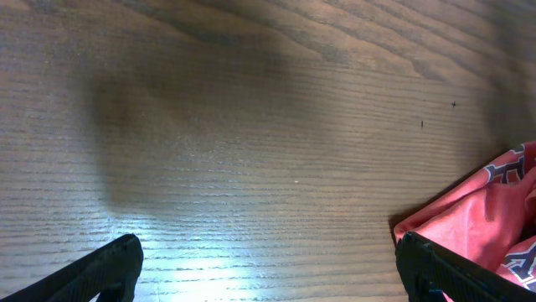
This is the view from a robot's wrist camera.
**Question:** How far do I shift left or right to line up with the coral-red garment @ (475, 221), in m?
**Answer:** right 0.166 m

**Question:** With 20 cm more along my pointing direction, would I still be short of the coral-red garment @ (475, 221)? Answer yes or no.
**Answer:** no

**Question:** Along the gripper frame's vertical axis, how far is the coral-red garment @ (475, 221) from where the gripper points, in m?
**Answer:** down 0.074 m

